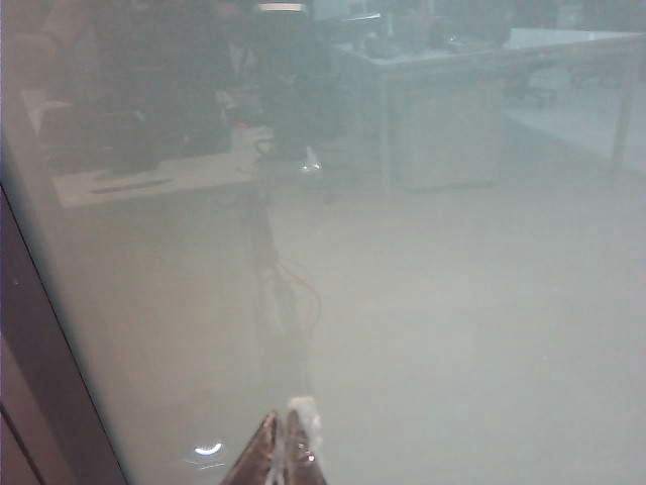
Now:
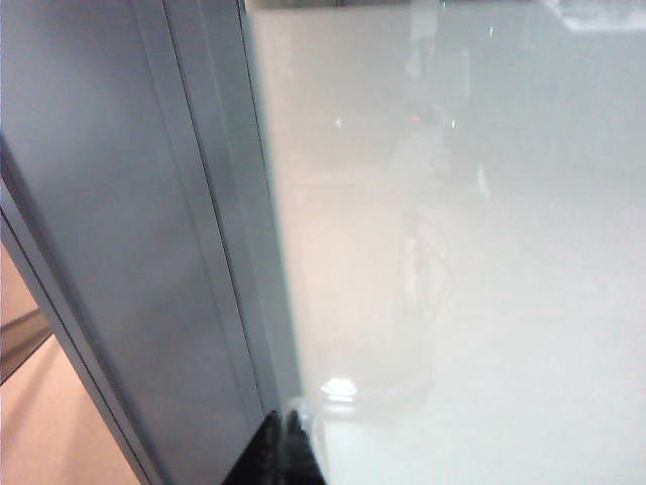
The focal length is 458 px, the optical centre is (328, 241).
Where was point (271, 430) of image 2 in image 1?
on the gripper
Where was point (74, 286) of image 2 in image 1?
out of view
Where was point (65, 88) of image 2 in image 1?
out of view
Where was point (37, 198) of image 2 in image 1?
out of view
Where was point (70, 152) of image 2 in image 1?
out of view
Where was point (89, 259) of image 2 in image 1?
out of view
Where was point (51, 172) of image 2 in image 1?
out of view
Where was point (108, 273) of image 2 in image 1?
out of view
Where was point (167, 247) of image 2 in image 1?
out of view
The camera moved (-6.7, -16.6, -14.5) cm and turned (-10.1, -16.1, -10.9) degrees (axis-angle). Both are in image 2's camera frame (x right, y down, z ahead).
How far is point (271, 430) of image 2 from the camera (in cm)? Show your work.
Same point in image 1: it moves with the camera, so can't triangulate
Depth by eye ≈ 9.0 cm
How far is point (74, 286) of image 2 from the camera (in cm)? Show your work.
Same point in image 1: out of view, so can't triangulate
Depth by eye ≈ 54.6 cm
